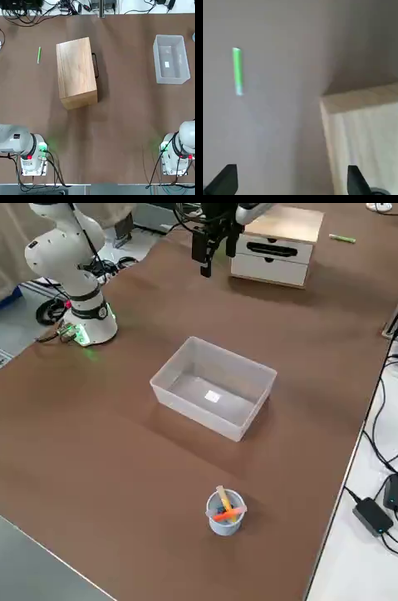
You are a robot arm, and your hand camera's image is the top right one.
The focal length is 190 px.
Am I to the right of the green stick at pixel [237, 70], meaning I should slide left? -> Yes.
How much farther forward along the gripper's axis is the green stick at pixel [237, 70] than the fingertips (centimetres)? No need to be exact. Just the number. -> 39
